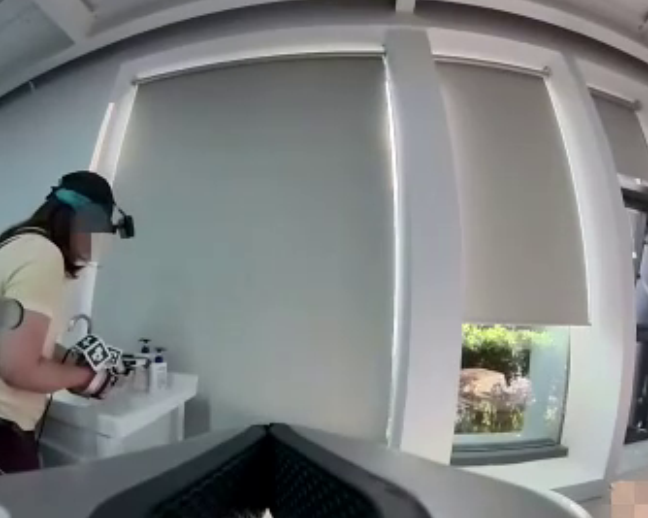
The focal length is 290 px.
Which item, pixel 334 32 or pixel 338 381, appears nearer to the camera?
pixel 338 381

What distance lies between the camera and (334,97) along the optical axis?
1.46 metres

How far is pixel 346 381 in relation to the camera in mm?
1192

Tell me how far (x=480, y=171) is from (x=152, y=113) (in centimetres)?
182.0

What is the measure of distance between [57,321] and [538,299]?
1767 millimetres

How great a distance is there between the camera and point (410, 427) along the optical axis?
3.259ft

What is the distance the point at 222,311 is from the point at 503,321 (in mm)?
1265

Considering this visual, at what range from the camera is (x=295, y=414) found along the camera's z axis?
1163 millimetres

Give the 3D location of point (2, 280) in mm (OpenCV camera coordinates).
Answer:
(-642, 30, 379)

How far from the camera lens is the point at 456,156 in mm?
1373

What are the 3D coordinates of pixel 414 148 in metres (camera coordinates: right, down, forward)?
(0.388, -0.467, 1.220)

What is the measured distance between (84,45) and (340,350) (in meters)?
2.36

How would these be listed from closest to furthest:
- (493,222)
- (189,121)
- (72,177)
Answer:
(72,177), (493,222), (189,121)

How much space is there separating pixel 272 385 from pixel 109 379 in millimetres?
707

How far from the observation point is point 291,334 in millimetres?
1232

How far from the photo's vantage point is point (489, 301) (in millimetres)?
1243

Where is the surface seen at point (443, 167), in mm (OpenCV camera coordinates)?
(501, -380, 1197)

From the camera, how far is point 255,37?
1397mm

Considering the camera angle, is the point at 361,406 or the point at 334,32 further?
the point at 334,32

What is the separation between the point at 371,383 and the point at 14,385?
120.6 cm

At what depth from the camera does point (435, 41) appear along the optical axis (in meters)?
1.41

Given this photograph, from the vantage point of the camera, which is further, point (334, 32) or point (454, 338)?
point (334, 32)

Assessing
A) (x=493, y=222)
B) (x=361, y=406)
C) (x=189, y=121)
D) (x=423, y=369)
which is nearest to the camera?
(x=423, y=369)
